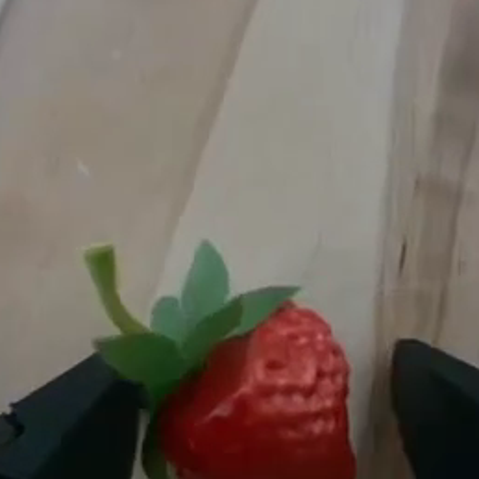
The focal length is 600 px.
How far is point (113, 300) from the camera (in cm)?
11.4
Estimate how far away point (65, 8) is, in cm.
13.8
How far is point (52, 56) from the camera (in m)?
0.134
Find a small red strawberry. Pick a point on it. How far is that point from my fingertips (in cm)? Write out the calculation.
Where the fingertips would meet: pixel (269, 364), depth ≈ 11.0 cm
Small red strawberry: pixel (235, 363), depth ≈ 8.6 cm
Ahead = object depth - fingertip depth = 8.6 - 11.0 = -2.4 cm
Right of the fingertips ≈ -0.7 cm
Down from the fingertips ≈ -0.4 cm
Distance = √(ahead² + right² + down²) = √((-2.4)² + (-0.7)² + (-0.4)²) = 2.5 cm
